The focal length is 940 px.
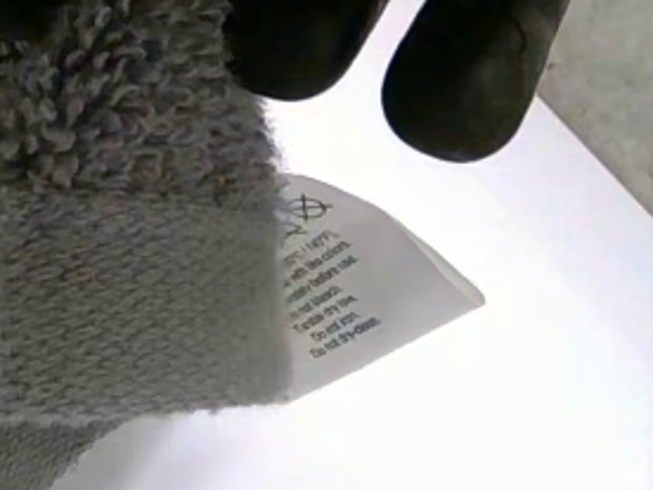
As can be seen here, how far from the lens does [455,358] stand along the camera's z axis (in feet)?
1.157

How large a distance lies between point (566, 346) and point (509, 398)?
0.071 m

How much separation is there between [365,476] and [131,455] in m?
0.082

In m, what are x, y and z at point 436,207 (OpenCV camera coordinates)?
(0.046, -0.017, 0.418)

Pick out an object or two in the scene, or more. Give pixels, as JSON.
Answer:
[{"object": "white label", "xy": [372, 280]}]

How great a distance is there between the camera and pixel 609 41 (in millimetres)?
603

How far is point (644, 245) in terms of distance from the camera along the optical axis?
0.586 meters

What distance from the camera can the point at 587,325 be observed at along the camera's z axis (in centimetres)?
45.6

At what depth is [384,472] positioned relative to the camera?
0.289 m

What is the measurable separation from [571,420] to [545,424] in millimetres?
23

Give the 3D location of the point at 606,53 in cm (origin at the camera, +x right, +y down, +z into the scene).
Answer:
(17.1, -12.0, 60.7)

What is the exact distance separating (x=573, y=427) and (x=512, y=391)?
3.7 centimetres

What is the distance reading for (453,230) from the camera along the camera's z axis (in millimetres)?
416

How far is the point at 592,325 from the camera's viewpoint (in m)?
0.458

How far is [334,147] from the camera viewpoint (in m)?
0.387
